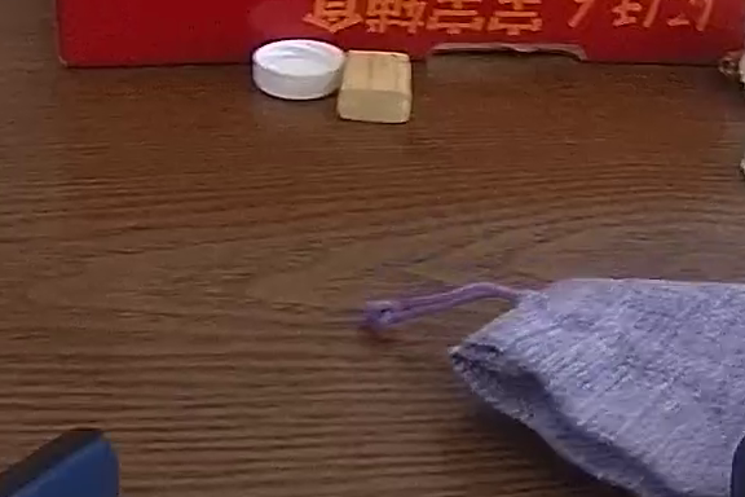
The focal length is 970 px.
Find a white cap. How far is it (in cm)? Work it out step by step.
Pixel: (285, 66)
Edges: (252, 69), (343, 69)
Size in pixels = 343 - 252 = 91 px
True size: about 3.0 cm
Distance = focal length * true size / size in pixels = 970 * 3.0 / 91 = 32.0 cm
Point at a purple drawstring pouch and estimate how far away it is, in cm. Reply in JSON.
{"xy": [643, 382], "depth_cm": 18.2}
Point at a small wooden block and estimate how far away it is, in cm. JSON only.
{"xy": [378, 78], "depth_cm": 30.9}
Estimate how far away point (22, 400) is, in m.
0.189
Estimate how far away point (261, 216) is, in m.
0.257
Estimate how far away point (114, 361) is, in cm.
20.3
